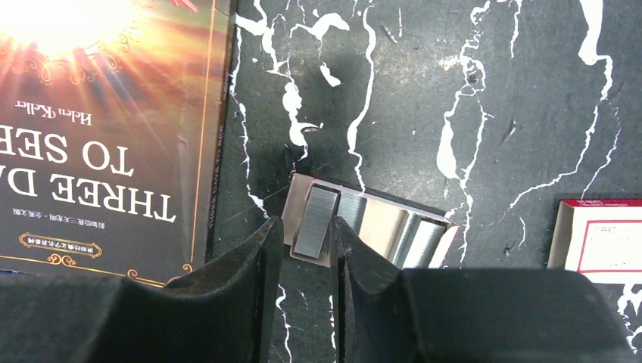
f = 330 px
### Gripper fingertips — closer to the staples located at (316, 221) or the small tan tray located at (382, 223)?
the staples

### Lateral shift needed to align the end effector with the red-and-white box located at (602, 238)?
right: 13.5cm

